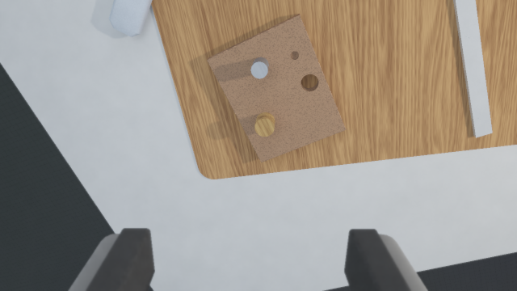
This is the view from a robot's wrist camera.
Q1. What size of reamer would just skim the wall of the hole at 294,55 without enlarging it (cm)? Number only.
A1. 0.8

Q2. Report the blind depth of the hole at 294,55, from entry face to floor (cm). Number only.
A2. 0.3

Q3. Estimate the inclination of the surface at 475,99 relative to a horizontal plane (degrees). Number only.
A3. 1

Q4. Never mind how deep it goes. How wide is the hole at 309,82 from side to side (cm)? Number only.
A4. 1.6

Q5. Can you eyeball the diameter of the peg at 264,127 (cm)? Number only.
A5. 1.8

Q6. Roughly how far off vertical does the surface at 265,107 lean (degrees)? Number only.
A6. 89

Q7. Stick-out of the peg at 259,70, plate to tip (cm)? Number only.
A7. 1.9

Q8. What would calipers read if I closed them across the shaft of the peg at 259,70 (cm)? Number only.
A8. 1.5

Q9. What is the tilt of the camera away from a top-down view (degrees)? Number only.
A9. 26

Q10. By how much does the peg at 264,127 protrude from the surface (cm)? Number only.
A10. 1.6

